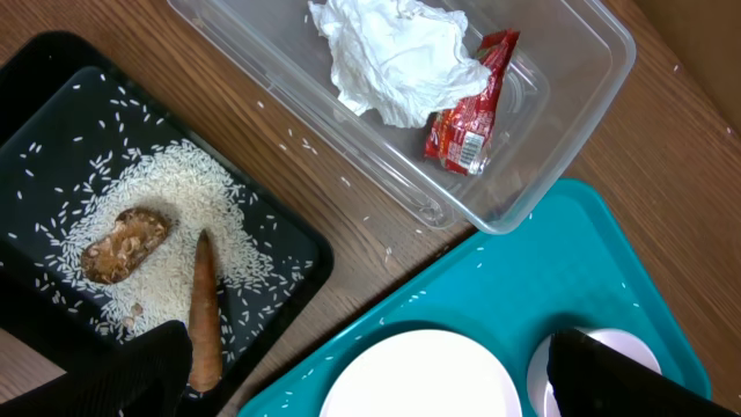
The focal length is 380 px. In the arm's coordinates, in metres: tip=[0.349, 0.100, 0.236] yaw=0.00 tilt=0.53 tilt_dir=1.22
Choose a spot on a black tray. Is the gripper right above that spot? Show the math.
Black tray: at (58, 63)
Spot straight below the gripper: (315, 257)
Gap right in the picture: about -0.201 m
Gap up in the picture: about 0.150 m
Picture right, in the arm's axes = (cos(yaw), sin(yaw)) = (cos(0.00), sin(0.00)) = (1.000, 0.000)
Picture up, in the arm's axes = (-sin(yaw), cos(yaw)) = (0.000, 1.000)
Move = gap right * picture right + gap up * picture up = -0.201 * (1.000, 0.000) + 0.150 * (0.000, 1.000) = (-0.201, 0.150) m
Target = tip + move = (0.349, 0.100) + (-0.201, 0.150) = (0.148, 0.250) m
Length of the move = sqrt((-0.201)^2 + 0.150^2) = 0.251 m
Lined up (within 0.02 m)? 0.251 >= 0.02, so no
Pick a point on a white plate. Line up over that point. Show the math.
White plate: at (428, 374)
Spot straight below the gripper: (315, 257)
Gap right in the picture: about 0.103 m
Gap up in the picture: about -0.106 m
Picture right, in the arm's axes = (cos(yaw), sin(yaw)) = (cos(0.00), sin(0.00)) = (1.000, 0.000)
Picture up, in the arm's axes = (-sin(yaw), cos(yaw)) = (0.000, 1.000)
Move = gap right * picture right + gap up * picture up = 0.103 * (1.000, 0.000) + (-0.106) * (0.000, 1.000) = (0.103, -0.106) m
Target = tip + move = (0.349, 0.100) + (0.103, -0.106) = (0.452, -0.006) m
Length of the move = sqrt(0.103^2 + (-0.106)^2) = 0.148 m
Lined up before the move (within 0.02 m)? 0.148 >= 0.02, so no
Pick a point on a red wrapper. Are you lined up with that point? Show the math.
Red wrapper: at (459, 137)
Spot straight below the gripper: (315, 257)
Gap right in the picture: about 0.122 m
Gap up in the picture: about 0.108 m
Picture right, in the arm's axes = (cos(yaw), sin(yaw)) = (cos(0.00), sin(0.00)) = (1.000, 0.000)
Picture up, in the arm's axes = (-sin(yaw), cos(yaw)) = (0.000, 1.000)
Move = gap right * picture right + gap up * picture up = 0.122 * (1.000, 0.000) + 0.108 * (0.000, 1.000) = (0.122, 0.108) m
Target = tip + move = (0.349, 0.100) + (0.122, 0.108) = (0.471, 0.208) m
Length of the move = sqrt(0.122^2 + 0.108^2) = 0.163 m
Lined up (within 0.02 m)? 0.163 >= 0.02, so no
